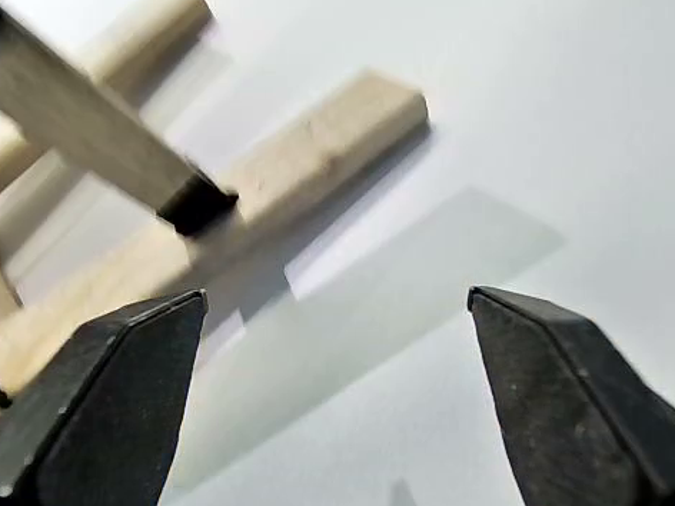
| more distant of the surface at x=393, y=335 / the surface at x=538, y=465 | surface at x=393, y=335 |
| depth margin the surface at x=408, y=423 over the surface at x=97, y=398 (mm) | 95 |
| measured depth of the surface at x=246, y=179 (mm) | 201 |
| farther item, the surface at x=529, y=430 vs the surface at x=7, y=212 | surface at x=7, y=212 |
